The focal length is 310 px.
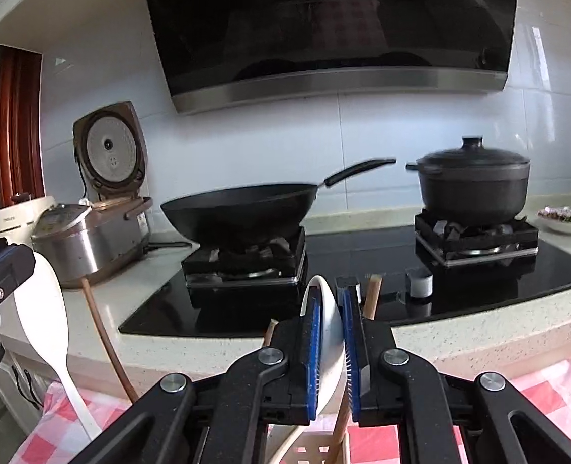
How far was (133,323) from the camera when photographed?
0.43 metres

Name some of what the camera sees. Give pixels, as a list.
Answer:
- white spoon [46, 330]

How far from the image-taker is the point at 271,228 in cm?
51.9

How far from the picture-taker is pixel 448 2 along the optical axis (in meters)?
0.50

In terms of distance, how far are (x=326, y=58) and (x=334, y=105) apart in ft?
0.54

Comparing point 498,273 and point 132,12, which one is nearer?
point 498,273

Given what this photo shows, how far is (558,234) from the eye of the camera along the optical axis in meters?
0.51

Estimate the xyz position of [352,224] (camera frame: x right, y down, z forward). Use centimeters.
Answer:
(17.9, -1.9, 81.9)

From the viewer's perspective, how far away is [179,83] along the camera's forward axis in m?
0.70

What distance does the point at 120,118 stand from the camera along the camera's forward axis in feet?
2.44

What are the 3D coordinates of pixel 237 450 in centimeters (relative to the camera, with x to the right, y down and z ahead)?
(-1.1, 4.1, 4.7)

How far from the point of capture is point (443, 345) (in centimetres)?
29.8

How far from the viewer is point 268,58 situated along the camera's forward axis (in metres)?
0.65

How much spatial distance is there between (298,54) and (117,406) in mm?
782

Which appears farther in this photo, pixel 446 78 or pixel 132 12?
pixel 132 12

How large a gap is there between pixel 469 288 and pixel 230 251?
1.327 ft

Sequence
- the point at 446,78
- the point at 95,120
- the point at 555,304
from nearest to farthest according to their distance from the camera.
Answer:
the point at 555,304
the point at 446,78
the point at 95,120

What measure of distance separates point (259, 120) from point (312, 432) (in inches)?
31.08
